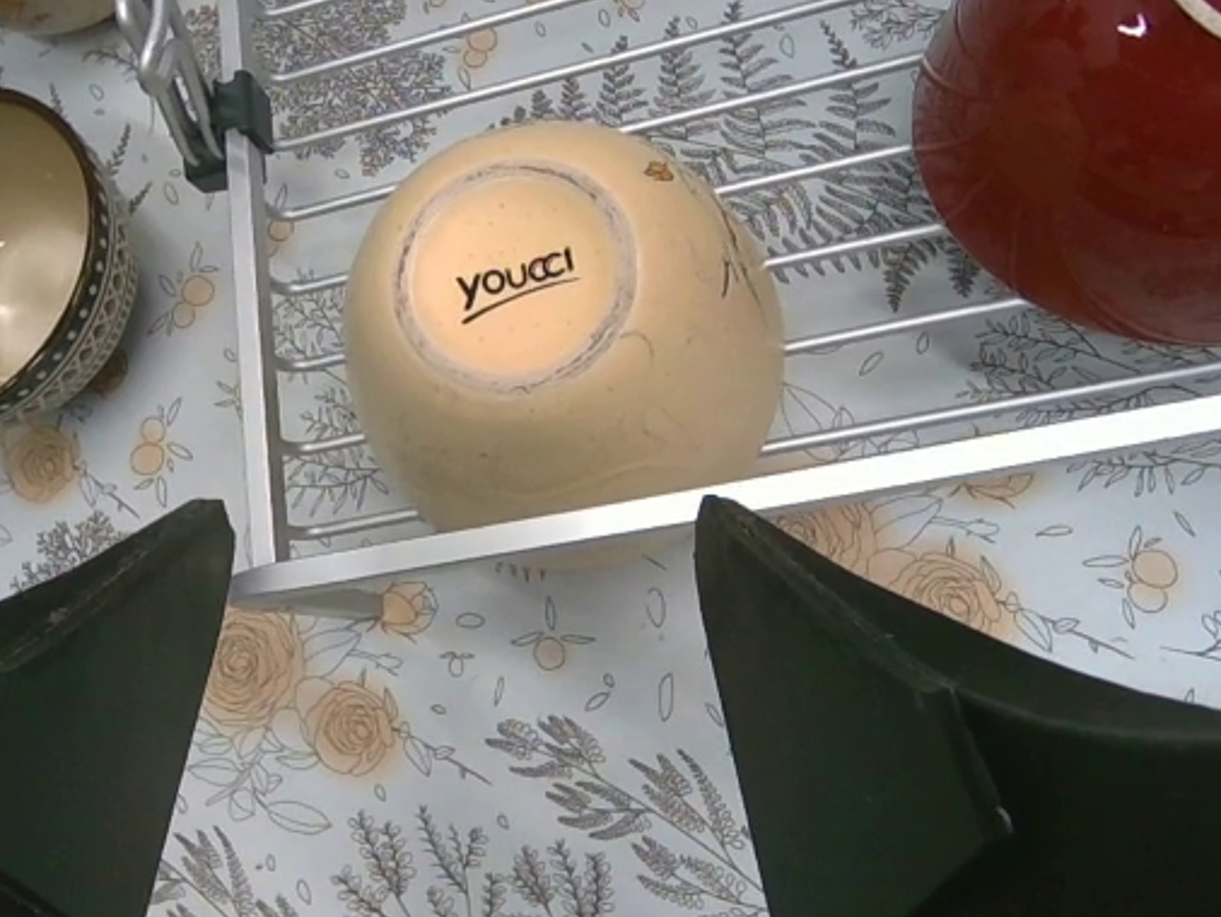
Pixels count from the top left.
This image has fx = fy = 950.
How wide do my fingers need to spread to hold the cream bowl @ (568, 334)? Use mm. 97 mm
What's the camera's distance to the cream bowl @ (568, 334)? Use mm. 182 mm
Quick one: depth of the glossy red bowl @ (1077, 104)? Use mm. 187 mm
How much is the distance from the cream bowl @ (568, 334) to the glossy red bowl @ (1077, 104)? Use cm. 11.3 cm
